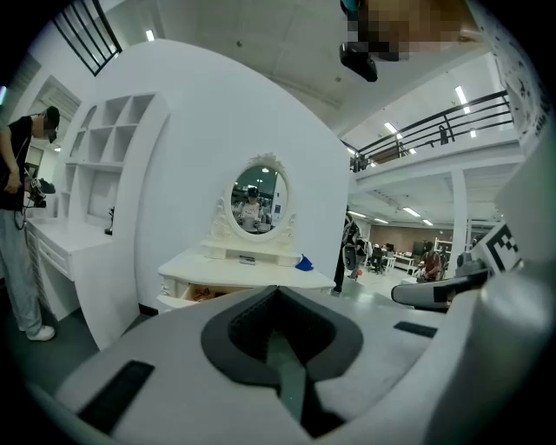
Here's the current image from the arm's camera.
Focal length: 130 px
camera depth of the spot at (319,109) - 406.5cm
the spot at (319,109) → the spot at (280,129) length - 496.3cm
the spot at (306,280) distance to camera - 74.9cm
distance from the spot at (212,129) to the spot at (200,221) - 76.1cm
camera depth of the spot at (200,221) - 90.4cm
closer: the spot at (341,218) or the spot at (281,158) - the spot at (281,158)
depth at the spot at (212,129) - 89.1cm
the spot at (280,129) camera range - 104.2cm
